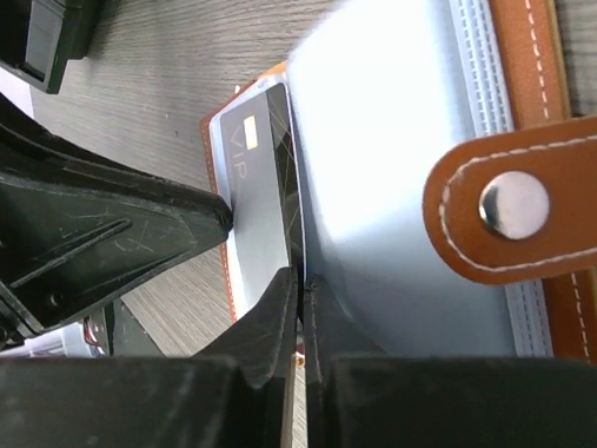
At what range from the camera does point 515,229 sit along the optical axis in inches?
2.40

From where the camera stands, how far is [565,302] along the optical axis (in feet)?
0.285

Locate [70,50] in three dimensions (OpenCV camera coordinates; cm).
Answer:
(-15.1, -11.5, 30.6)

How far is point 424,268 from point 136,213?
0.111m

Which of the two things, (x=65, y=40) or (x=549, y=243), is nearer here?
(x=549, y=243)

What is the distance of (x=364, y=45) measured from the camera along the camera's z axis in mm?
109

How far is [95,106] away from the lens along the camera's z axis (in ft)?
1.206

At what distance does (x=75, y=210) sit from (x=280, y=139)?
81 millimetres

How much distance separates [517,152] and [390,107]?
49 millimetres

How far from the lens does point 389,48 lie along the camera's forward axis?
10.3 centimetres

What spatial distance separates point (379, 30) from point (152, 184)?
0.110m

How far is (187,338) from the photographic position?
0.286m

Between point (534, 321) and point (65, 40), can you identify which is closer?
point (534, 321)

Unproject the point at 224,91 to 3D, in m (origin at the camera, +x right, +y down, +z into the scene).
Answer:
(-0.031, -0.056, 0.194)

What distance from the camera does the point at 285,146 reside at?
0.479 feet

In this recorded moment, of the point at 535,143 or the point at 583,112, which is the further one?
the point at 583,112

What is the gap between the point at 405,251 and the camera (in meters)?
0.110

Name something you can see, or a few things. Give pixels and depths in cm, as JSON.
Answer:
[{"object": "snap strap", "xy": [543, 209], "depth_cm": 6.1}]
